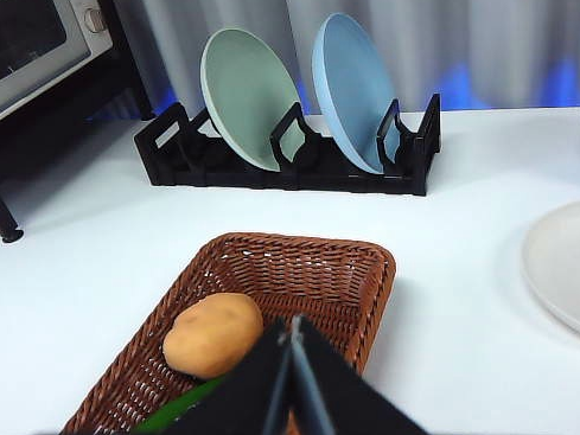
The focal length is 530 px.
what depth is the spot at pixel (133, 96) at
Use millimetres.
939 mm
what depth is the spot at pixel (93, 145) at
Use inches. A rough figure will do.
36 in
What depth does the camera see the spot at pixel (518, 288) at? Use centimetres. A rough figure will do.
49 cm
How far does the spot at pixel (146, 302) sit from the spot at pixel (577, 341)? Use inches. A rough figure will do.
16 in
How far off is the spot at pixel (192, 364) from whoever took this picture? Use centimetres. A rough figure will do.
41 cm
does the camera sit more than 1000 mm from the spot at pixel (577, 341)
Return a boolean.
false
